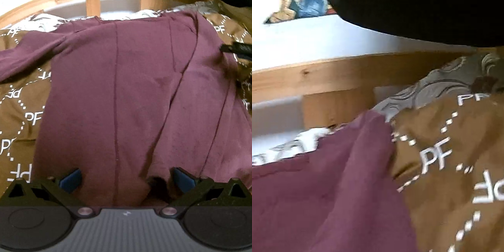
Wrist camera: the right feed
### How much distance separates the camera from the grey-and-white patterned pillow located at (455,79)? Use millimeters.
around 355 mm

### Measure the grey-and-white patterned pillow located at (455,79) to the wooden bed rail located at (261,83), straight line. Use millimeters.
around 309 mm

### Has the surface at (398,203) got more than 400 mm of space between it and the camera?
no

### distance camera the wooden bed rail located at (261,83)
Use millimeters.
around 462 mm

